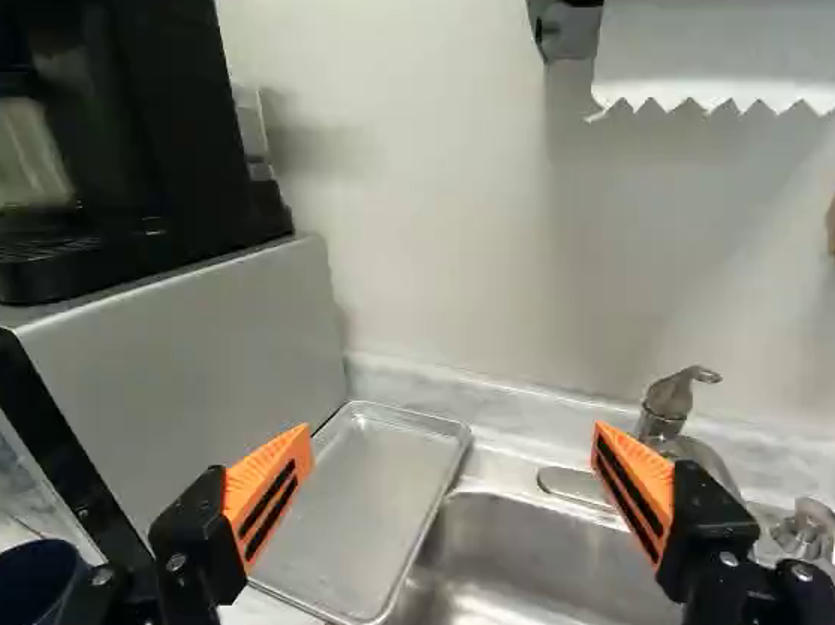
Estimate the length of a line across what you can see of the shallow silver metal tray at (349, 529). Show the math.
True size ≈ 29.6 cm
Edge pixels: (311, 612), (405, 411)
Apparent size = √((405 − 311)² + (612 − 411)²) = 222 px
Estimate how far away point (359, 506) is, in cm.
45.9
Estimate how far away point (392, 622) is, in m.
0.382
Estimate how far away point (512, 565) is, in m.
0.509
